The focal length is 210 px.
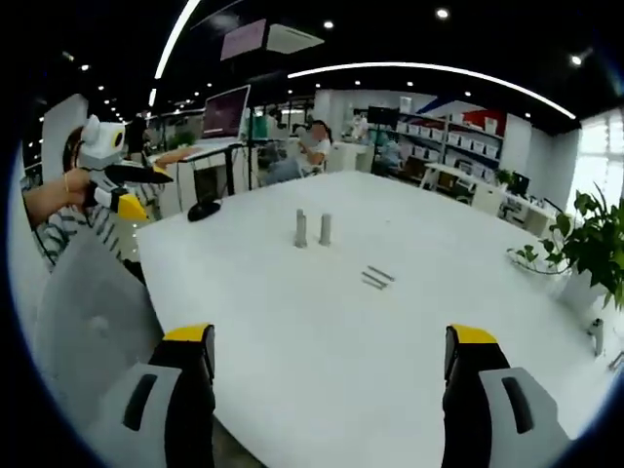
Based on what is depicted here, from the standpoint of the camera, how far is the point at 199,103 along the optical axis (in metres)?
4.067

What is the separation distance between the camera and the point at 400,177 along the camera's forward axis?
464.0 cm

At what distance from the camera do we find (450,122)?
375.6 centimetres

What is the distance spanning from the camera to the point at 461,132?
12.160 feet

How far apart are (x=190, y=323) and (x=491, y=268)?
641 mm

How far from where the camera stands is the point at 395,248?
0.450m

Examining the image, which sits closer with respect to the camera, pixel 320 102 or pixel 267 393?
pixel 267 393

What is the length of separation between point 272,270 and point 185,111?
20.377ft

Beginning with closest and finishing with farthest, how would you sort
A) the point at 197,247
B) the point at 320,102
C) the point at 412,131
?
the point at 197,247 < the point at 412,131 < the point at 320,102

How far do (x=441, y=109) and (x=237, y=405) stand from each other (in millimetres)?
6204

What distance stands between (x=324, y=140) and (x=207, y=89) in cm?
453.4

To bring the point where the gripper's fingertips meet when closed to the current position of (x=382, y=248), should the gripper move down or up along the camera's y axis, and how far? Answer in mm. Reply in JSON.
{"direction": "up", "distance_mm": 38}

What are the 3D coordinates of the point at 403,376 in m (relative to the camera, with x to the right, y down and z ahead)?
(0.095, 0.164, 0.189)

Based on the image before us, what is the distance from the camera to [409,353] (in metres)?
0.218

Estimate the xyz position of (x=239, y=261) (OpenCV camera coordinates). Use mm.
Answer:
(-155, 45, 360)

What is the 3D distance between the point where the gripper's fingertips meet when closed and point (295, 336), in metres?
0.134

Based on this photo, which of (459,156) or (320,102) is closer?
(459,156)

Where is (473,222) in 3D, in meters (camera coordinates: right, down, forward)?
(0.604, -0.059, 0.669)

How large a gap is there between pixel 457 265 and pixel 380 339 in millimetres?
292

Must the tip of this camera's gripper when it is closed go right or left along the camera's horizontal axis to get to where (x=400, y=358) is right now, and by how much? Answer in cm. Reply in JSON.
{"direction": "right", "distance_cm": 9.3}

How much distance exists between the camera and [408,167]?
4.898 metres

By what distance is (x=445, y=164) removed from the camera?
4.254 meters

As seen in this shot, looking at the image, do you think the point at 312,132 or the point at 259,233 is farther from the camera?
the point at 312,132

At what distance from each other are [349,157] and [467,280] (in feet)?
11.871

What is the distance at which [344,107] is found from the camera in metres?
5.477

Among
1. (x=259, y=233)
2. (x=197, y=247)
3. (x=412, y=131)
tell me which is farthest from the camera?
(x=412, y=131)

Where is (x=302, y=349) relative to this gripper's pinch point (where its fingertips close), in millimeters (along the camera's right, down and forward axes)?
(-28, 73, 96)
